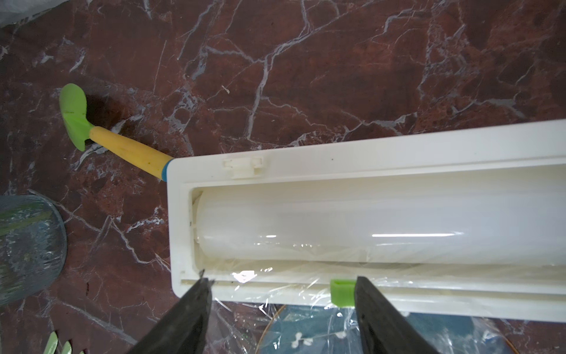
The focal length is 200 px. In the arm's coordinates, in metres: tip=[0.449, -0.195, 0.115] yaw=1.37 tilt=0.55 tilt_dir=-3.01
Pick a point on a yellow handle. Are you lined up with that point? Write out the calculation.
Yellow handle: pixel (148, 159)
Spot straight below the gripper: (292, 262)
Error right in the picture ≈ -0.157 m
Error up in the picture ≈ 0.072 m
Picture right, in the arm's axes = (cos(yaw), sin(yaw)) = (cos(1.37), sin(1.37)) = (0.199, 0.980)
Picture up, in the arm's axes = (-sin(yaw), cos(yaw)) = (-0.980, 0.199)
Move = error right × picture right + error up × picture up = -0.157 × (0.199, 0.980) + 0.072 × (-0.980, 0.199) = (-0.102, -0.140) m
Target = tip + move = (0.449, -0.195) + (-0.102, -0.140) = (0.347, -0.335) m
Distance to move = √((-0.102)² + (-0.140)²) = 0.173 m
Lined up (within 0.02 m)? 0.173 ≥ 0.02, so no
